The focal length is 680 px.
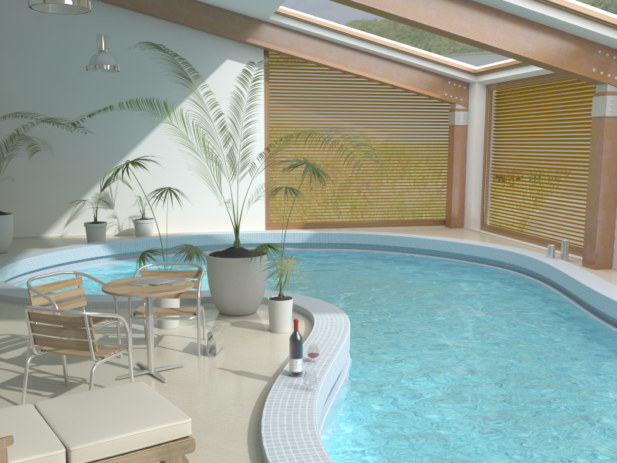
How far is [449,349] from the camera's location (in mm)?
6951

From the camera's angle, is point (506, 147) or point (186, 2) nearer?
point (186, 2)

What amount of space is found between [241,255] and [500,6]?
487 centimetres

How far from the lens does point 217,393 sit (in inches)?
197

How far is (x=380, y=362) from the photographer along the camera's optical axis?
652cm

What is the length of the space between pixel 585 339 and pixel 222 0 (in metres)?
8.75

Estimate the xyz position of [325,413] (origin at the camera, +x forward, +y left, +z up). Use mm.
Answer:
(5242, -134, -1411)

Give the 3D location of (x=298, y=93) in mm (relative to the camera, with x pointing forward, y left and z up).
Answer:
(14510, 203, 2892)

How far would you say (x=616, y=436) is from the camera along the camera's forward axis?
16.0 ft

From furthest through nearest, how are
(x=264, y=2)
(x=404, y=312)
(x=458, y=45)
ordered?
(x=458, y=45) > (x=264, y=2) > (x=404, y=312)

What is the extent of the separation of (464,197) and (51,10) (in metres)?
10.5

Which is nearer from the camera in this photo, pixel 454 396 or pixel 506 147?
pixel 454 396

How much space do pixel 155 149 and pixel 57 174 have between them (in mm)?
1919

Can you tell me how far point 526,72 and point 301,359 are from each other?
356 inches

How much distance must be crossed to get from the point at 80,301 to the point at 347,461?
109 inches

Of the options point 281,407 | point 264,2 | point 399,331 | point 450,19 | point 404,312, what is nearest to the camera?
point 281,407

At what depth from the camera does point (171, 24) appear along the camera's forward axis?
43.7 ft

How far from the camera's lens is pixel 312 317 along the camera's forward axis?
6960 millimetres

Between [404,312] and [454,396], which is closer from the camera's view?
[454,396]

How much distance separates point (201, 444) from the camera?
13.5 feet

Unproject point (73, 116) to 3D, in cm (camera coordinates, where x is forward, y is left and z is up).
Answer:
(1314, 448, 218)

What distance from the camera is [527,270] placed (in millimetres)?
10911

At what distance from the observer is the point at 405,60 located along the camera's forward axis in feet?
45.3
